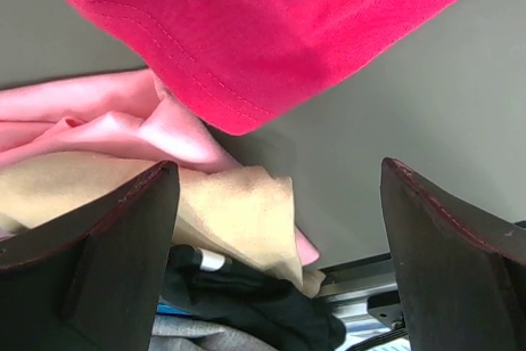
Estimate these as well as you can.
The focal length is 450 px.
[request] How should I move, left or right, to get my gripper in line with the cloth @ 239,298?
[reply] left
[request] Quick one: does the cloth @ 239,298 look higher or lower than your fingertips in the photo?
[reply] lower
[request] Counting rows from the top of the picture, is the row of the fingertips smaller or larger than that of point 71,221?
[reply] smaller
